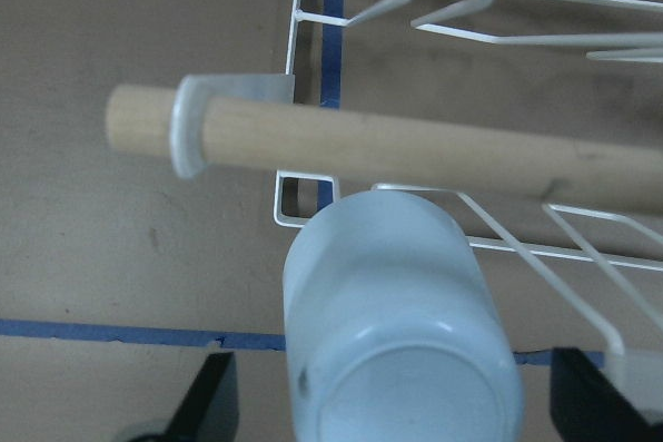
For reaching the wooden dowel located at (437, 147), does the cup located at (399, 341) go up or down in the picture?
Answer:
up
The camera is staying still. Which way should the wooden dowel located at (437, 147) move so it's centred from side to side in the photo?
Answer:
left
